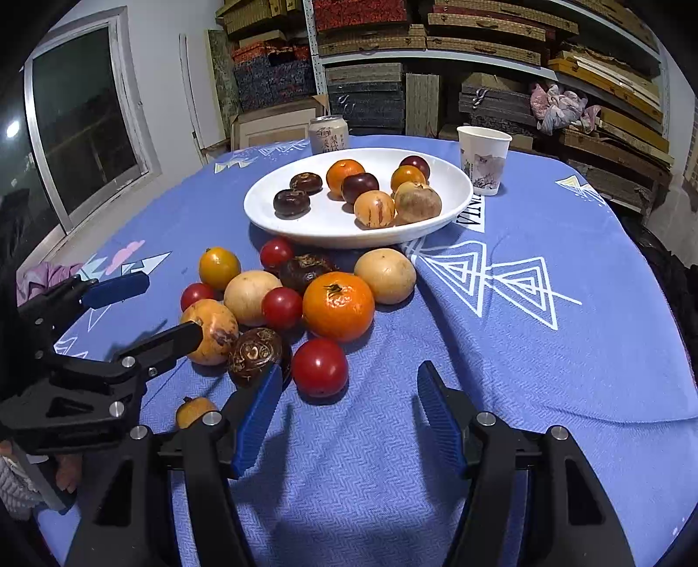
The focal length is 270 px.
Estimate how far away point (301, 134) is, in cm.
119.4
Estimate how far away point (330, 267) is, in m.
0.196
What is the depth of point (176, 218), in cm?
36.4
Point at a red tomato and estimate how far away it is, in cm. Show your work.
Position in the image: (319, 367)
Endpoints: (320, 337), (320, 399)
Size in pixels = 399 − 337 = 62 px
Real size ≈ 3.3 cm
Distance from the camera = focal length × real size ÷ size in pixels = 270 × 3.3 ÷ 62 = 14.4 cm
